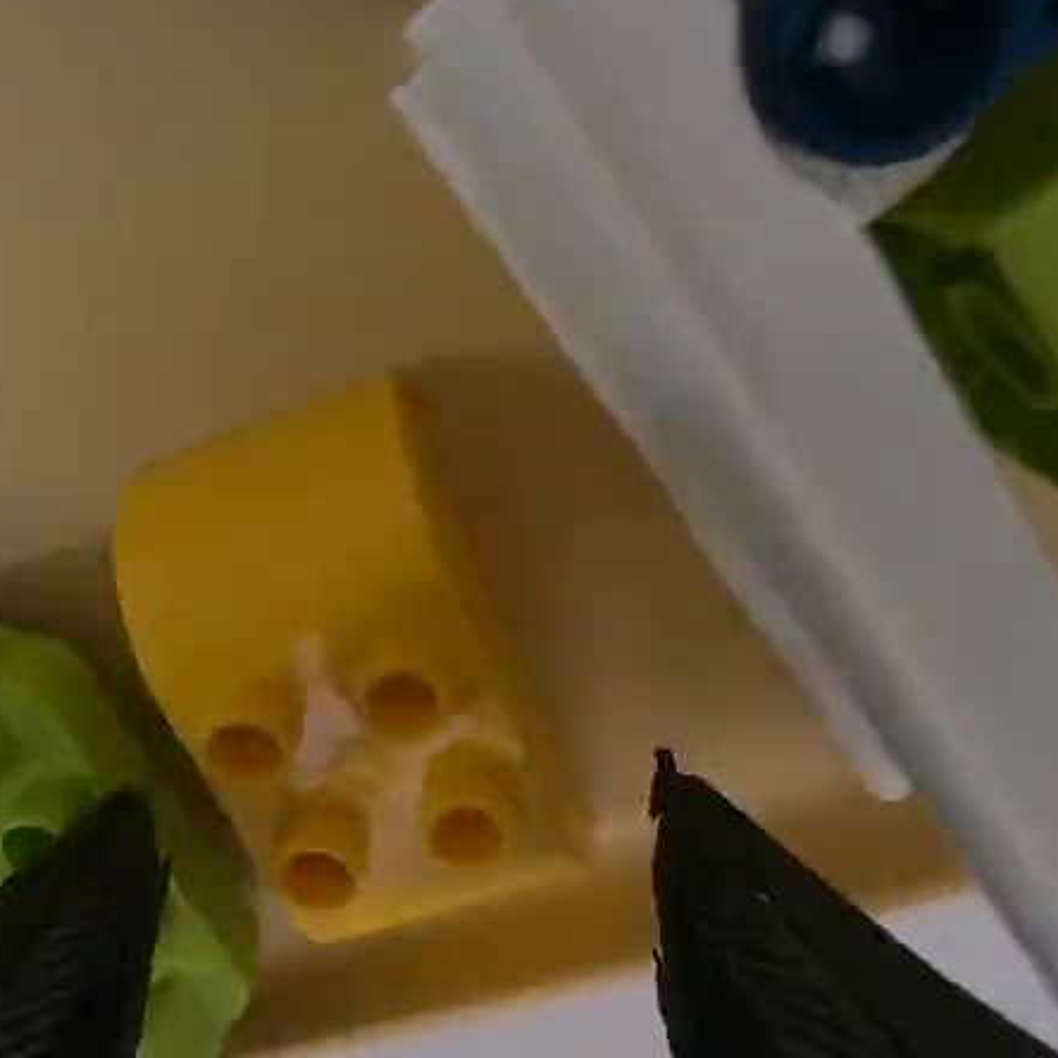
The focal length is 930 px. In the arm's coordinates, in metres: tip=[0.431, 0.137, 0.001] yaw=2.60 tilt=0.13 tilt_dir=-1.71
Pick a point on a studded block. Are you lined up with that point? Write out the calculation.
Studded block: at (337, 656)
Spot straight below the gripper: (409, 823)
Error right in the picture ≈ -0.007 m
Error up in the picture ≈ 0.019 m
Picture right, in the arm's axes = (cos(yaw), sin(yaw)) = (cos(2.60), sin(2.60)) = (-0.857, 0.516)
Picture up, in the arm's axes = (-sin(yaw), cos(yaw)) = (-0.516, -0.857)
Move = error right × picture right + error up × picture up = -0.007 × (-0.857, 0.516) + 0.019 × (-0.516, -0.857) = (-0.004, -0.020) m
Target = tip + move = (0.431, 0.137) + (-0.004, -0.020) = (0.427, 0.117) m
Length of the move = √((-0.004)² + (-0.020)²) = 0.02040 m
Lined up (within 0.02 m)? 0.02040 ≥ 0.02, so no
